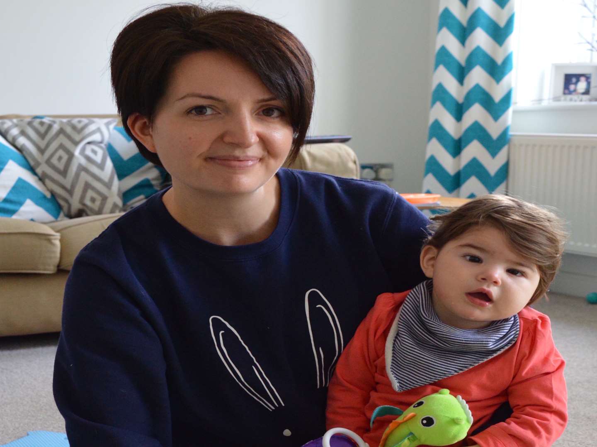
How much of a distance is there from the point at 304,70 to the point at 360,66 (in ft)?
10.6

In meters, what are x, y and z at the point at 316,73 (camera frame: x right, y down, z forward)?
(0.09, -0.74, 3.73)

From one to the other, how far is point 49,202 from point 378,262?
2.06 metres

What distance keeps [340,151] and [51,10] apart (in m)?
1.48

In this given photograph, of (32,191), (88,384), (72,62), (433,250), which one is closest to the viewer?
(88,384)

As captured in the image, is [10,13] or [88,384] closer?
[88,384]

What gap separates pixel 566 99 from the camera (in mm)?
3393

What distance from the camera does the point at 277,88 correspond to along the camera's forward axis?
3.16 ft

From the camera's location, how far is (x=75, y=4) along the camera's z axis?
3.44 m

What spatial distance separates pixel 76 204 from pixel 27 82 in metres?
0.82

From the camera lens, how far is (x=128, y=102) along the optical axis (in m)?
1.01

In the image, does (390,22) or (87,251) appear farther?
(390,22)

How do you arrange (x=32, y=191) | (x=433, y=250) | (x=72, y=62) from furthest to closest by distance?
(x=72, y=62) > (x=32, y=191) > (x=433, y=250)

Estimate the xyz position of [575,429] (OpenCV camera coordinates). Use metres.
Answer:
(0.70, 0.52, 1.89)

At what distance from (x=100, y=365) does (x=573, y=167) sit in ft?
8.83

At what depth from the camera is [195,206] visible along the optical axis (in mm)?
1042

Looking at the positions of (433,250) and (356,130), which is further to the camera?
(356,130)

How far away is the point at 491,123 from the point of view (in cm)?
343

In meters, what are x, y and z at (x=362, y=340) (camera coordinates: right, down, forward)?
(0.09, 0.17, 1.10)

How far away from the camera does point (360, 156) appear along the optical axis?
4223 mm

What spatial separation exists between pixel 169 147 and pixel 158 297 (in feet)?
0.66

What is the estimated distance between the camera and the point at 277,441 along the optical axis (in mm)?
1092

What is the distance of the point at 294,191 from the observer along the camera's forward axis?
114 cm
